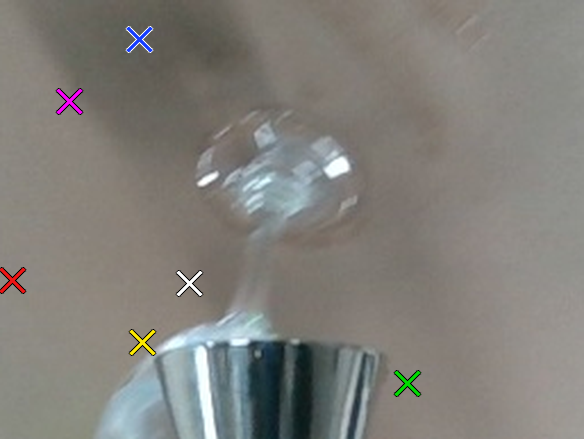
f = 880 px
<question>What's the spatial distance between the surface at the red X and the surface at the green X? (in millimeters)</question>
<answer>221 mm</answer>
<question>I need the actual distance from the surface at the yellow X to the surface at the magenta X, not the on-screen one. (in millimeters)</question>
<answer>164 mm</answer>
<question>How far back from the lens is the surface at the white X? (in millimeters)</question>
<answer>453 mm</answer>
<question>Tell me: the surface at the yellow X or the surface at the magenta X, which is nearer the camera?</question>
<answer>the surface at the magenta X</answer>
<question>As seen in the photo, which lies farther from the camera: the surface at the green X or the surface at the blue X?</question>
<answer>the surface at the green X</answer>
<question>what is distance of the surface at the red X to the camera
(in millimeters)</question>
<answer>473 mm</answer>
